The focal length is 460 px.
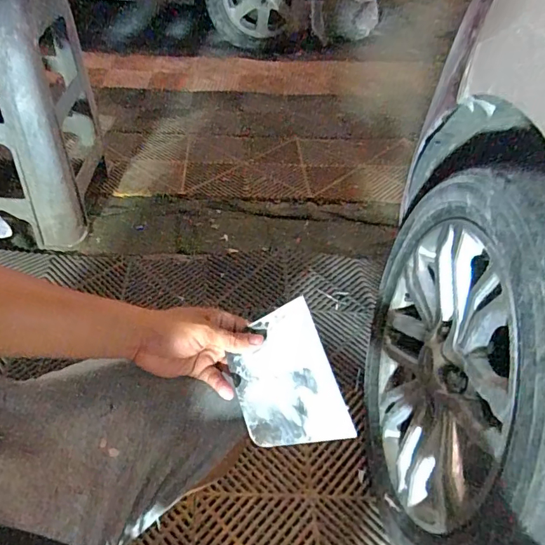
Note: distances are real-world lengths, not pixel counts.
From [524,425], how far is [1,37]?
1.019 metres

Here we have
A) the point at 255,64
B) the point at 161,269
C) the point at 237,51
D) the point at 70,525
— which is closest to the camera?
the point at 70,525

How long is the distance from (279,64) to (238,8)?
38.3cm

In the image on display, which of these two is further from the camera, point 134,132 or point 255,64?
point 255,64

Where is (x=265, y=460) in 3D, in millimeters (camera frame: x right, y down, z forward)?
(-16, 329, 818)

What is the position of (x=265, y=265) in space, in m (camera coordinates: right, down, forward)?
(-0.024, -0.018, 1.175)

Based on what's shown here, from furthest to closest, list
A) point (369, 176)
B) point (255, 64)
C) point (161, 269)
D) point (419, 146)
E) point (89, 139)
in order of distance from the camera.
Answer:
point (255, 64)
point (369, 176)
point (89, 139)
point (161, 269)
point (419, 146)

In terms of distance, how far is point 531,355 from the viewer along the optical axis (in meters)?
0.436

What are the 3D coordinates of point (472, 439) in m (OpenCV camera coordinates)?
(0.220, 0.187, 0.550)

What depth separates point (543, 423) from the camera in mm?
417

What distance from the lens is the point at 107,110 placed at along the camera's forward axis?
5.354 ft

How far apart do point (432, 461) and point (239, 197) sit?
36.71 inches

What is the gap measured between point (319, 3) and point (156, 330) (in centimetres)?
212.7

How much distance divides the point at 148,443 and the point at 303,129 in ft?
4.776

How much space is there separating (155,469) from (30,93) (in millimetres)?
828

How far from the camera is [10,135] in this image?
3.070ft

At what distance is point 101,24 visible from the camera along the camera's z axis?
2199mm

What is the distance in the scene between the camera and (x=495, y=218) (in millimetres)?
528

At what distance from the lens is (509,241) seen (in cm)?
50.3

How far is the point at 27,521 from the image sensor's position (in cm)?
39.3

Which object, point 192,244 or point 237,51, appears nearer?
point 192,244

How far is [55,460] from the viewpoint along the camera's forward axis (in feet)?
1.405

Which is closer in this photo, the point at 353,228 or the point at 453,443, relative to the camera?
the point at 453,443
